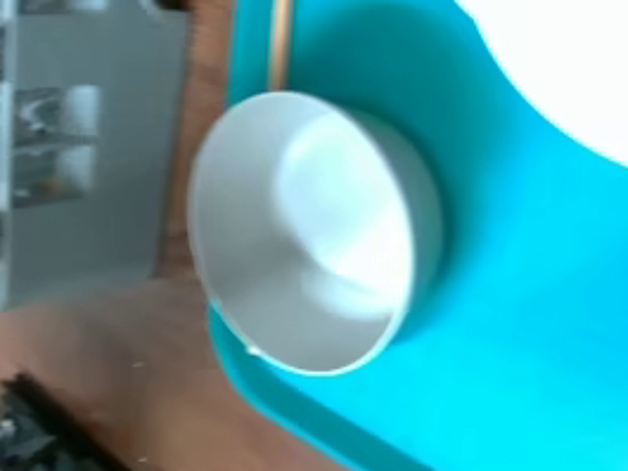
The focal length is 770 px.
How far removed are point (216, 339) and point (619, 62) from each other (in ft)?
0.786

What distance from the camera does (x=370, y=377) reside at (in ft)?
1.223

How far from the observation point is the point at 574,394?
1.017 feet

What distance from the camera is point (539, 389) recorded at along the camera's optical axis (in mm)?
319

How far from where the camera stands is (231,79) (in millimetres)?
373

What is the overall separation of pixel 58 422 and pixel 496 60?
1.391ft

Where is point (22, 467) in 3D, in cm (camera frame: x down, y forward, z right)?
(18.0, 56.3, -22.6)

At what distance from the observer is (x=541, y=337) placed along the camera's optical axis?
31.4 centimetres

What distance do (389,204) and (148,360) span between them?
0.226 meters

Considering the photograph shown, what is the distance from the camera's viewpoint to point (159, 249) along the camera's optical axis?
459mm

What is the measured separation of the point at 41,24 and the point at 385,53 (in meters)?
0.153

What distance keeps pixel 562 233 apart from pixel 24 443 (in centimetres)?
44.4

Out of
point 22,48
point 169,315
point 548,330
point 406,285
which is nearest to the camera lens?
point 406,285

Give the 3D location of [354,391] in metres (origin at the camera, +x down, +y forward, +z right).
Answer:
(0.077, 0.381, 0.019)

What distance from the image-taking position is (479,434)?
0.341 meters

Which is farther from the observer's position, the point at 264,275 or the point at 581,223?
the point at 264,275

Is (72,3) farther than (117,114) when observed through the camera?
No

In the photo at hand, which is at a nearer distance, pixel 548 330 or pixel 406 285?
pixel 406 285

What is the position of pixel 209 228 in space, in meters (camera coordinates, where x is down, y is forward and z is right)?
(-0.003, 0.363, -0.050)

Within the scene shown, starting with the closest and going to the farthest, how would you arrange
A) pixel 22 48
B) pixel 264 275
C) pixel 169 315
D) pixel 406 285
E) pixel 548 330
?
1. pixel 406 285
2. pixel 548 330
3. pixel 22 48
4. pixel 264 275
5. pixel 169 315

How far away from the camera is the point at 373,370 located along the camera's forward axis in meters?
0.372

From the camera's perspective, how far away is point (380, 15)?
0.331 m

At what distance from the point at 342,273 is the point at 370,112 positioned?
0.077 m
